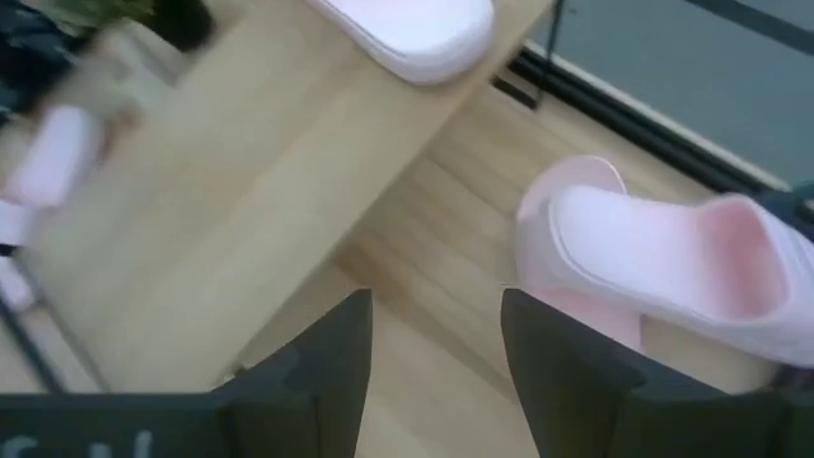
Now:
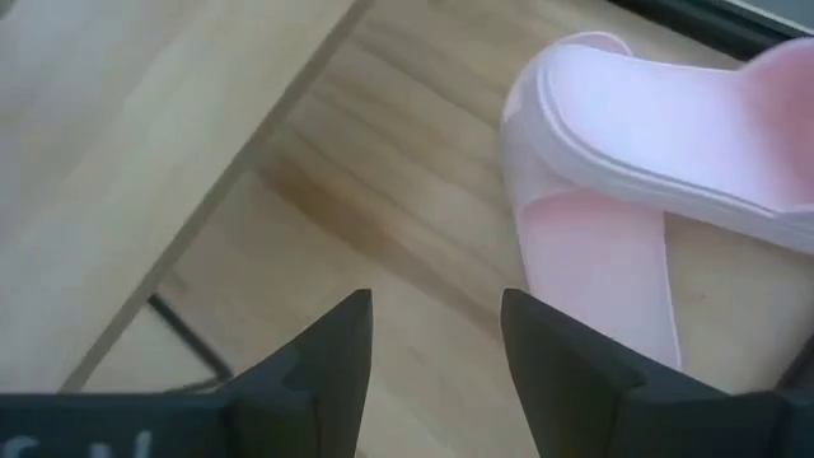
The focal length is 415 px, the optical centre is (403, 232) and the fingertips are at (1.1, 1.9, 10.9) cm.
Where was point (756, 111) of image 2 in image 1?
[706, 242]
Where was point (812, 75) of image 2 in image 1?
[745, 223]
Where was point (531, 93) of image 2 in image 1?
[543, 218]
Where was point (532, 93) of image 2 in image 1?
[547, 222]
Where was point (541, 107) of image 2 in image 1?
[551, 235]
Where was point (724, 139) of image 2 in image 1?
[682, 263]
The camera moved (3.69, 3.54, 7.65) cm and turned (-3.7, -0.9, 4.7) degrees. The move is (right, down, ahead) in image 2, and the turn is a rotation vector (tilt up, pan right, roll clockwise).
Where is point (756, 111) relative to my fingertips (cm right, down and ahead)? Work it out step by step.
In image 1: (706, 242)
Lens distortion: small
With the camera's turn undone = (706, 242) rotated by (3.7, 0.9, -4.7) degrees = (716, 190)
Shift in y = 190 − 111 = 79 px
Pixels from centre = 190 − 232 = -42 px
Depth = (focal length × move down − pixels from centre × move ahead) / shift = (415 × 3.54 − (-42) × 7.65) / 79 = (1469.1 − (-321.3)) / 79 = 1790.4 / 79 = 22.7 cm
Right of the camera ≈ 19.6 cm
Down from the camera ≈ -6.7 cm
Offset = (right, down, depth) − fingertips = (19.6, -6.7, 22.7) − (1.1, 1.9, 10.9) = (18.5, -8.6, 11.8) cm
Would closing now pinch that exact spot? no
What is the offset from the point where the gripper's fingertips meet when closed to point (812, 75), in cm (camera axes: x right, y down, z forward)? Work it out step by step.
In image 1: (745, 223)
Lens distortion: small
With the camera's turn undone = (745, 223) rotated by (3.7, 0.9, -4.7) degrees = (755, 167)
Shift in y = 167 − 75 = 92 px
Pixels from centre = 167 − 232 = -65 px
Depth = (focal length × move down − pixels from centre × move ahead) / shift = (415 × 3.54 − (-65) × 7.65) / 92 = (1469.1 − (-497.25)) / 92 = 1966.35 / 92 = 21.4 cm
Right of the camera ≈ 21.3 cm
Down from the camera ≈ -8.2 cm
Offset = (right, down, depth) − fingertips = (21.3, -8.2, 21.4) − (1.1, 1.9, 10.9) = (20.2, -10.1, 10.5) cm
Would closing now pinch that exact spot? no
